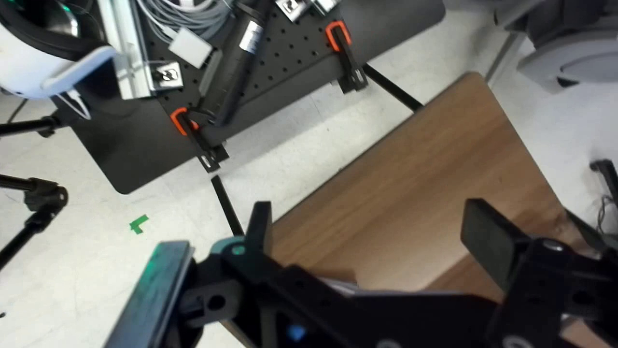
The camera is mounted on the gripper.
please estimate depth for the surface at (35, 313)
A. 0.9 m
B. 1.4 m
B
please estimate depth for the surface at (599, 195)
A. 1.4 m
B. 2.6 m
A
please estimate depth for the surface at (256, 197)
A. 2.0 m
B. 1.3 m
B
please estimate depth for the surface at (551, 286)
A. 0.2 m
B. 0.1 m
B
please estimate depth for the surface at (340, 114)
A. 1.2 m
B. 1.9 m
A
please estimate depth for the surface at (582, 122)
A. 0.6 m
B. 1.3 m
B
